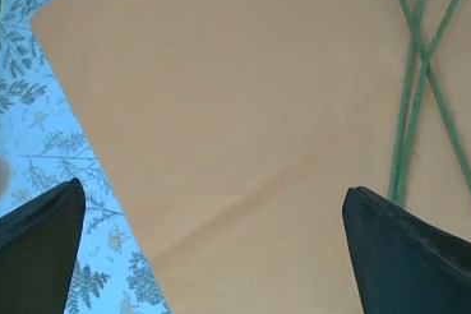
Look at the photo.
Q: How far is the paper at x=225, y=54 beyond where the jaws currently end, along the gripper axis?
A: Looking down the gripper's axis, the fingertips are behind the paper by 24.8 centimetres.
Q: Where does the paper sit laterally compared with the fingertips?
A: The arm's lateral step to align the jaws with the paper is 0.6 centimetres right.
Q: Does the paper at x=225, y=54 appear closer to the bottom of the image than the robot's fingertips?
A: No.
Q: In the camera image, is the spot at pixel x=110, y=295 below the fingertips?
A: Yes.
